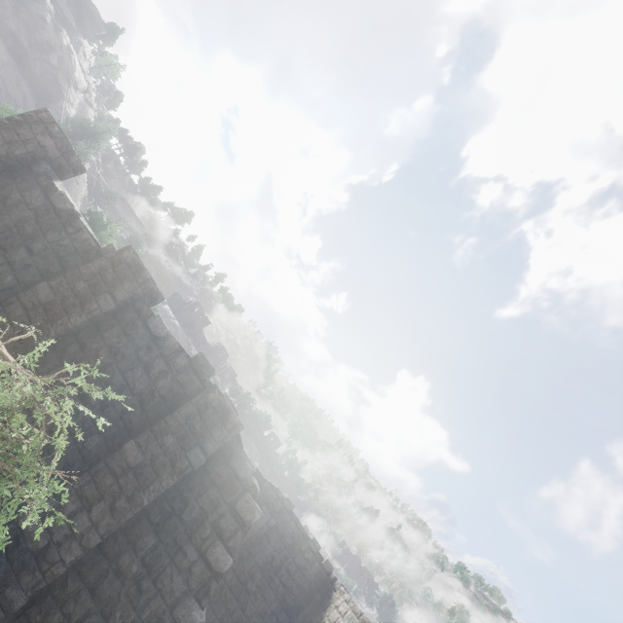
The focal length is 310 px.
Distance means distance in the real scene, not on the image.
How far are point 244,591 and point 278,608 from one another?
1801 mm

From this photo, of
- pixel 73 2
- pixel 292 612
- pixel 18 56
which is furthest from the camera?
pixel 73 2

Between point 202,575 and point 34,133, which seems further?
point 34,133

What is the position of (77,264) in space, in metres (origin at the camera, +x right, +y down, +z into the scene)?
(-6.04, -1.22, 8.03)

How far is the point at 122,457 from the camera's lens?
6660 mm

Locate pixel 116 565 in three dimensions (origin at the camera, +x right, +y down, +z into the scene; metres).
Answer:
(-4.02, 5.22, 6.41)

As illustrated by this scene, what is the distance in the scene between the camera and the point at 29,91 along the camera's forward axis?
43688 millimetres

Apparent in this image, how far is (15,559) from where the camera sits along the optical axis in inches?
228

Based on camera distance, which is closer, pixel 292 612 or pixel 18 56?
pixel 292 612

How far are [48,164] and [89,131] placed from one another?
1924 inches

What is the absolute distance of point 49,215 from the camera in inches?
326

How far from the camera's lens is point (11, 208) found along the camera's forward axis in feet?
26.6

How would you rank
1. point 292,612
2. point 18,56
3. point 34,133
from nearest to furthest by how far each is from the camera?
point 34,133 < point 292,612 < point 18,56

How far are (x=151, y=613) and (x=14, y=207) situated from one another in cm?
1008

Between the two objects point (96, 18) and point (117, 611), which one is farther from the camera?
point (96, 18)

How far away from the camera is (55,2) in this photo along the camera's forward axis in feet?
169

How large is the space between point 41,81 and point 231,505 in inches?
2545

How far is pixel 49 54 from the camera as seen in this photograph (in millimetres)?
43312

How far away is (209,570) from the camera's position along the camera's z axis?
676 cm

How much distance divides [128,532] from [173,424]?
230cm

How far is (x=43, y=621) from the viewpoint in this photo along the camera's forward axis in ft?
19.4

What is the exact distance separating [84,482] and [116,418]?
4.35ft

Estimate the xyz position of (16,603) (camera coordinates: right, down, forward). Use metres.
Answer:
(-5.30, 5.23, 5.59)
